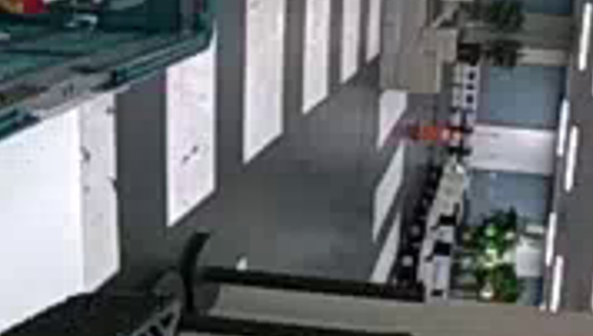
- Which is further into the scene, the surface at (x=328, y=51) or the surface at (x=94, y=148)? Reply in plain English.
- It would be the surface at (x=328, y=51).
- Identify the one closer to the camera: the surface at (x=374, y=231) or the surface at (x=201, y=227). Reply in plain English.
- The nearer one is the surface at (x=201, y=227).
- How far is the surface at (x=51, y=148) from where the picture was taken? Measure in m. Reply in plain English.
- 0.62 metres from the camera.
- For this image, determine the depth of the surface at (x=131, y=58). Measure in m. Reply in plain English.
- I'd say 0.40 metres.
- the surface at (x=448, y=211) further than 20 metres from cam
Answer yes or no.
- no
